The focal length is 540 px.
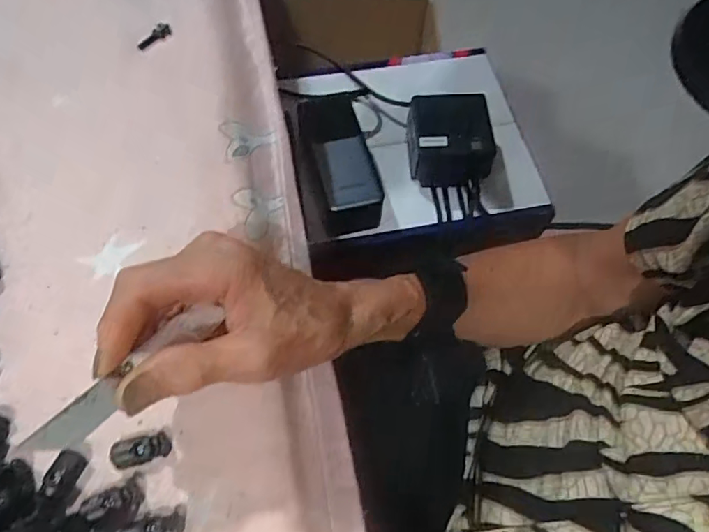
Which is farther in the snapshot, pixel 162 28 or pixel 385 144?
pixel 385 144

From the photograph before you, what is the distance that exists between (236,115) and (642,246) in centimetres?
27.3

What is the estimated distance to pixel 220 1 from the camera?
1.361 ft

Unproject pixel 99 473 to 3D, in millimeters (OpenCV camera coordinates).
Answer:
(-129, 105, 267)

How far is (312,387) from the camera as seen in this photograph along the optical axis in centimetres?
30.8

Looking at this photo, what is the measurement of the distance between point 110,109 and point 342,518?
31.7 cm

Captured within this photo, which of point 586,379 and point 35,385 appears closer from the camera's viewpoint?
point 35,385

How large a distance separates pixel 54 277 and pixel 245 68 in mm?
191

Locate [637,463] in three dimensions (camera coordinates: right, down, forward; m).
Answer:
(0.151, 0.105, 0.294)

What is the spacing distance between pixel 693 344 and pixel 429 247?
26.8 centimetres

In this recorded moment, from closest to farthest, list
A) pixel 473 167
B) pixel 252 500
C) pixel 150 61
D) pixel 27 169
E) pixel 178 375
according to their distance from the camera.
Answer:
pixel 178 375, pixel 252 500, pixel 27 169, pixel 150 61, pixel 473 167

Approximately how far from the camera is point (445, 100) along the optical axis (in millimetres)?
534

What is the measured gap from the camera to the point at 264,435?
0.281m

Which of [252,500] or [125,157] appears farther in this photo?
[125,157]

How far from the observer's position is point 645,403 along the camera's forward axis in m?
0.316

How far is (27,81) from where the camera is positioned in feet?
1.251

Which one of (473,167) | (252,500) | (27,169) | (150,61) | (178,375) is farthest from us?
(473,167)

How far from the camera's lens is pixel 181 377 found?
226 millimetres

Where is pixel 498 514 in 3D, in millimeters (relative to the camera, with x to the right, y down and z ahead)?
(96, 166, 365)

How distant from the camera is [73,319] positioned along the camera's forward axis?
30.1cm

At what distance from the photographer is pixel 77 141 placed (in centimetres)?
37.1

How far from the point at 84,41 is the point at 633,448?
1.485 ft

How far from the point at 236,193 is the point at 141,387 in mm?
154
